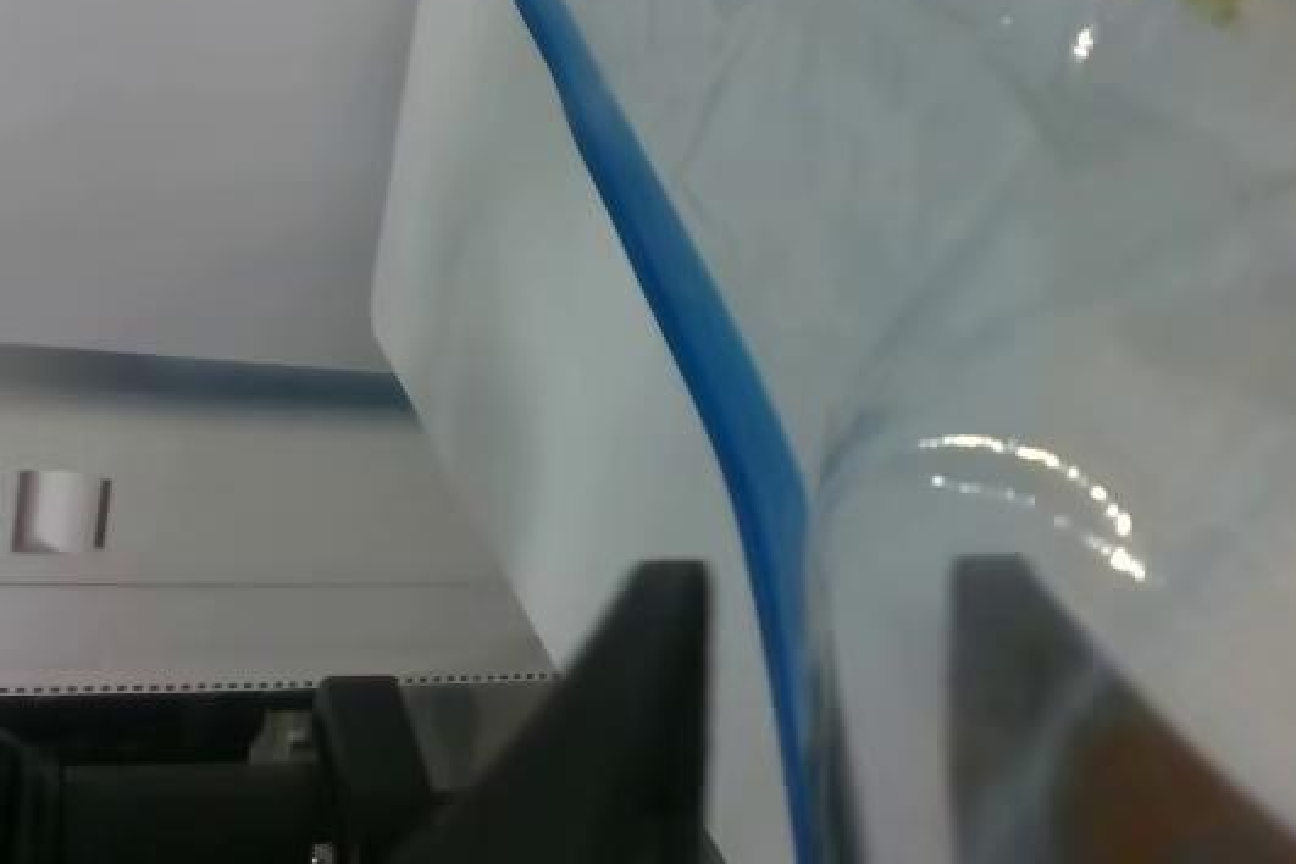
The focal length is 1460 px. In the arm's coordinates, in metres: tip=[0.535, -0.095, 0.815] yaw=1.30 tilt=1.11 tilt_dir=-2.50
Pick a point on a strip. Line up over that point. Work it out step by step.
Strip: pixel (660, 252)
Going straight down, the gripper lands: right of the image
Offset right in the image ~ -0.292 m
Offset up in the image ~ 0.104 m
Image right, in the arm's axes = (cos(yaw), sin(yaw)) = (cos(1.30), sin(1.30)) = (0.267, 0.964)
Image up, in the arm's axes = (-sin(yaw), cos(yaw)) = (-0.964, 0.267)
Move = offset right * image right + offset up * image up = -0.292 * (0.267, 0.964) + 0.104 * (-0.964, 0.267) = (-0.178, -0.254) m
Goal = tip + move = (0.535, -0.095) + (-0.178, -0.254) = (0.357, -0.349) m
Length of the move = sqrt((-0.178)**2 + (-0.254)**2) = 0.310 m
Lined up already (within 0.02 m)? 0.310 >= 0.02, so no
